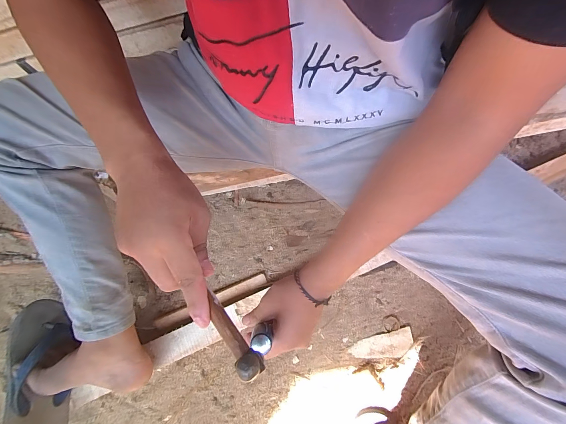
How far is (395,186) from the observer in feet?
0.79

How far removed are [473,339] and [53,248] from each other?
0.73 metres

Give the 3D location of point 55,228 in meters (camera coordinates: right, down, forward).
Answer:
(-0.316, 0.023, 0.396)

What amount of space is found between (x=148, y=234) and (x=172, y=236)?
19mm

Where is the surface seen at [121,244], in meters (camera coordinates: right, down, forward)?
(-0.132, 0.027, 0.231)

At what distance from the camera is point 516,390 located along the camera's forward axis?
0.24 metres

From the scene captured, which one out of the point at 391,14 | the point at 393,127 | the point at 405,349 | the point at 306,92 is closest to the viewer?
the point at 391,14

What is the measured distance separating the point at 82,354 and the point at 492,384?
21.54 inches

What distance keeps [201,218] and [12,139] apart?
1.005ft

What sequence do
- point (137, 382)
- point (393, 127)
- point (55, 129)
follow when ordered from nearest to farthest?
1. point (393, 127)
2. point (55, 129)
3. point (137, 382)

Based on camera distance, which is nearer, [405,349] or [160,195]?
[160,195]

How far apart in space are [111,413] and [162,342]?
0.18 metres

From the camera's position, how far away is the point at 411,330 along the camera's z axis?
20.48 inches

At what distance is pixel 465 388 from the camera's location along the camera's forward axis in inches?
11.66

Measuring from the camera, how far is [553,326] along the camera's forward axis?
0.664ft

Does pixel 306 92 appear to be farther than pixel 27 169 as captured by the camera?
No

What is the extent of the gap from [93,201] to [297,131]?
0.34 metres

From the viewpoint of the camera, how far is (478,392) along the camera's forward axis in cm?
28.0

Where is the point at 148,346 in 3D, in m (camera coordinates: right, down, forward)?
(-0.241, 0.243, 0.502)

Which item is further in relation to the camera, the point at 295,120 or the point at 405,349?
the point at 405,349

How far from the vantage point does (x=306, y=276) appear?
301 mm

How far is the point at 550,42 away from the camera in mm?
147

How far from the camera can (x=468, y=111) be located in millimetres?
195
